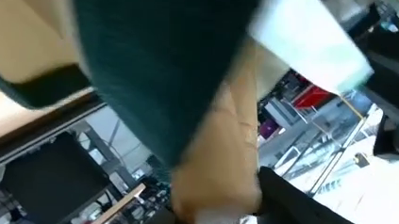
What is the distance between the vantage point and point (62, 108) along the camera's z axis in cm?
34.7

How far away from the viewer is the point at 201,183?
0.262 ft

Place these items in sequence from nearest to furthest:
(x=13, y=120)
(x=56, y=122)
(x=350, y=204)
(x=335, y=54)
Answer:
(x=335, y=54)
(x=13, y=120)
(x=56, y=122)
(x=350, y=204)

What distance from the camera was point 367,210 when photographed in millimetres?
3772

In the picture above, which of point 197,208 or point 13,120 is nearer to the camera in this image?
point 197,208

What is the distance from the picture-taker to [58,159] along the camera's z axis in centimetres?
216.6

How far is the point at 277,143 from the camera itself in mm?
5476

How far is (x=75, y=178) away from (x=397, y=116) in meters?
2.22

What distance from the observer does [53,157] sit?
216.6 cm

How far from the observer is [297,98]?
16.048 feet

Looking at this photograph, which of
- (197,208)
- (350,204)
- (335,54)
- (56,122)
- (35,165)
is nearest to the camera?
(197,208)

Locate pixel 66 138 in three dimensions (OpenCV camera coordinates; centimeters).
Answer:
(-100.0, 19.6, 229.3)

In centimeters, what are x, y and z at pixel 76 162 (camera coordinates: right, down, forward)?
(-88.5, 36.6, 219.4)

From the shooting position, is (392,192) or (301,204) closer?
(301,204)

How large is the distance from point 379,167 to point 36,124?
185.88 inches

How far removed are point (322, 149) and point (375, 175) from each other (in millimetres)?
1175

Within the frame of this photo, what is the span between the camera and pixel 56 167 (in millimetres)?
2123

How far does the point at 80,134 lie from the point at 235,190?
2.62 meters

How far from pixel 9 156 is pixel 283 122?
5332 mm

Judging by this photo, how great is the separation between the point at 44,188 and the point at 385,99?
2229 mm

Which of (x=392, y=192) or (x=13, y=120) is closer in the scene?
(x=13, y=120)

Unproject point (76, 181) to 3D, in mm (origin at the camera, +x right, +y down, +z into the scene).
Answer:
(-855, 484, 2110)

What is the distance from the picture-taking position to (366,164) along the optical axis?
4.33 meters
